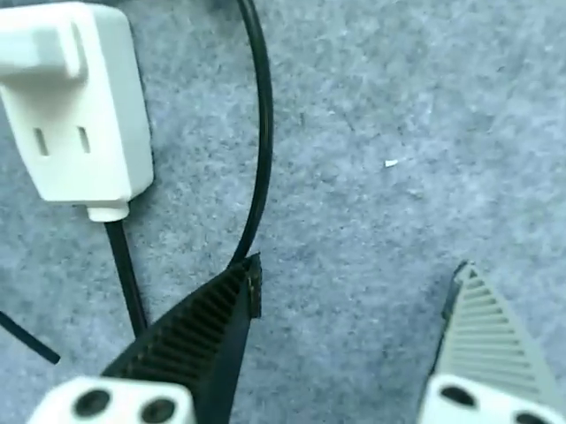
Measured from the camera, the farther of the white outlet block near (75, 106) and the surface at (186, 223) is the surface at (186, 223).
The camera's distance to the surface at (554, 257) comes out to 116mm.
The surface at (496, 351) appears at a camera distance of 86mm.
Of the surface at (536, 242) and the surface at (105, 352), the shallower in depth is the surface at (536, 242).
